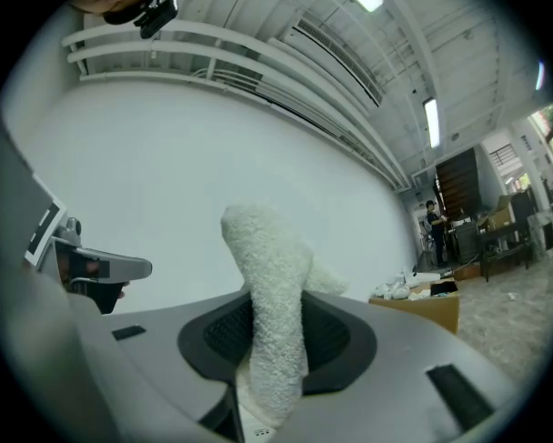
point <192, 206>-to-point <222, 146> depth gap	18 cm
